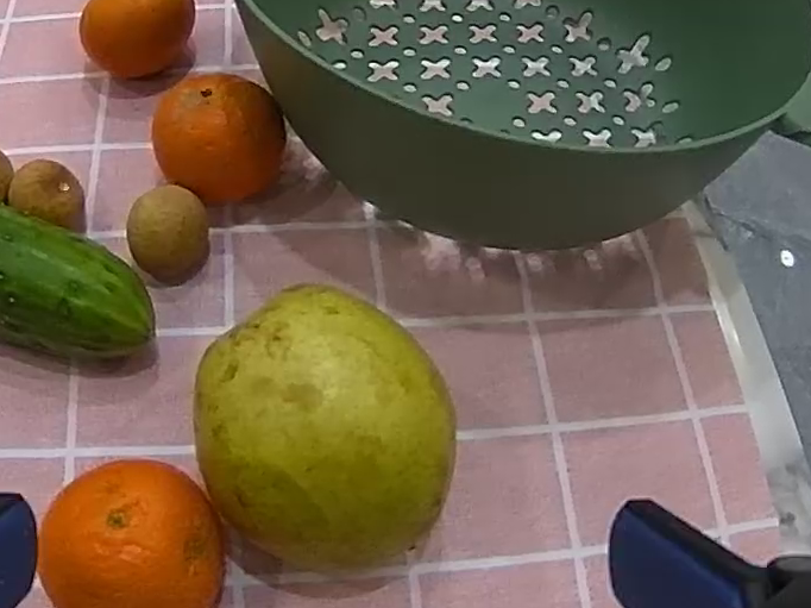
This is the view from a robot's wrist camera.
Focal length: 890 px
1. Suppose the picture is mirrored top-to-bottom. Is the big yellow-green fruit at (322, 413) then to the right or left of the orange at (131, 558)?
right
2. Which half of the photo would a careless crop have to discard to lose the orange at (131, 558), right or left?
left
